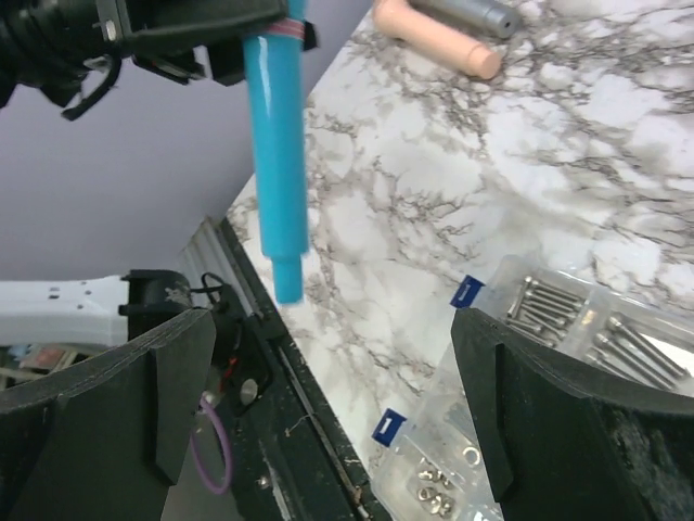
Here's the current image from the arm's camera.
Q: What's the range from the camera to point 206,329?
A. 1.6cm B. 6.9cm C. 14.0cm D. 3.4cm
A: C.
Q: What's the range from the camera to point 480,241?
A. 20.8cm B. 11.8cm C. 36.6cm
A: C.
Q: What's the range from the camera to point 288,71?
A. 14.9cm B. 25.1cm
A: B.
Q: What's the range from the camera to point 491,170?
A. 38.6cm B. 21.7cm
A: A.
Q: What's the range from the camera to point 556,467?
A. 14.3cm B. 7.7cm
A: B.
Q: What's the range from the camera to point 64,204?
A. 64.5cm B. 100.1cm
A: A.
